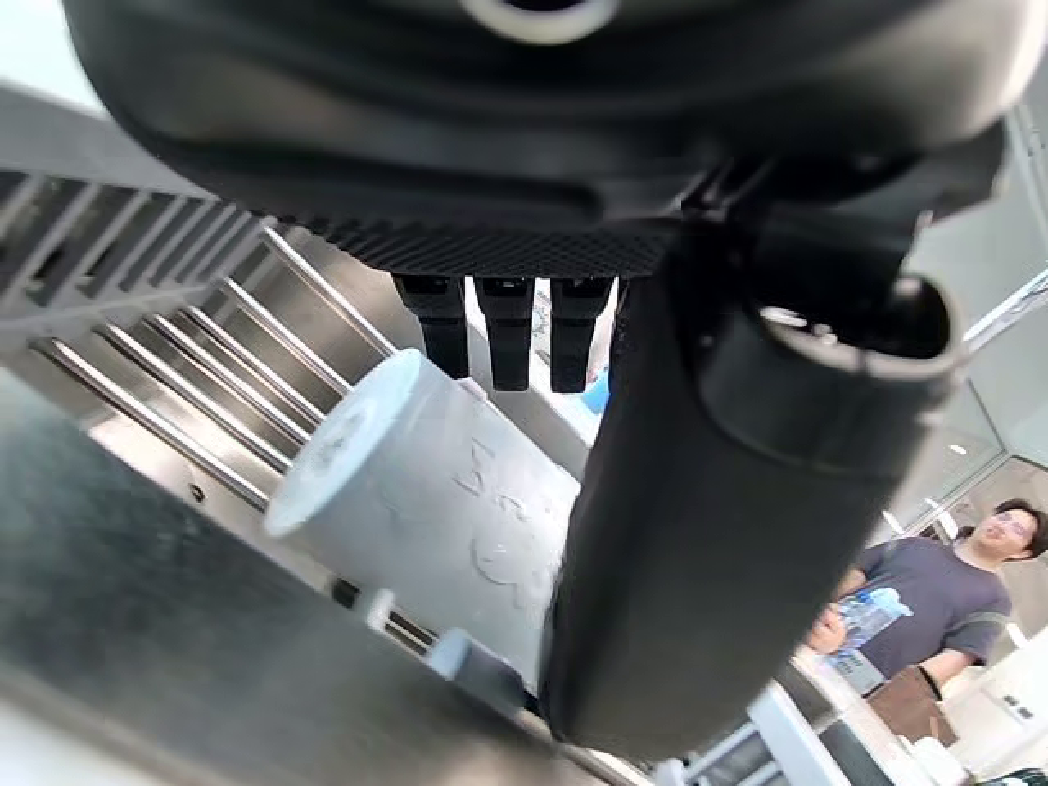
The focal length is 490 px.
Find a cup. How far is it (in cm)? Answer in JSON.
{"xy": [411, 493], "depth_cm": 11.4}
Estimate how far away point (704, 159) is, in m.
0.048
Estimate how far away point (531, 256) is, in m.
0.077
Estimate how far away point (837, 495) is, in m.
0.051
